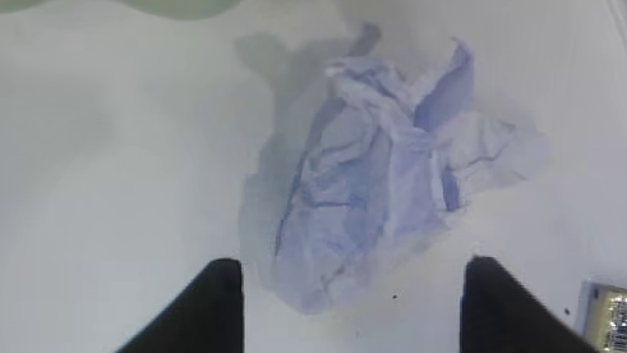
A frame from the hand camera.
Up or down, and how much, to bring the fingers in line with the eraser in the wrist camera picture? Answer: Nudge it 11.3cm down.
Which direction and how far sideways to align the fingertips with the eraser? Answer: 12.2cm to the right to line up with the eraser.
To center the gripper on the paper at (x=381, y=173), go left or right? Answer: Right, no doubt.
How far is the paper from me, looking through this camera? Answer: Close to 23.0cm.
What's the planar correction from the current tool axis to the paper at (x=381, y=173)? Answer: To line the gripper up with the paper at (x=381, y=173) in its own frame, it should move 1.1cm to the right and 2.2cm down.
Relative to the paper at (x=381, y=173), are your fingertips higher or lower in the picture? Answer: In the picture, the fingertips appear lower than the paper at (x=381, y=173).
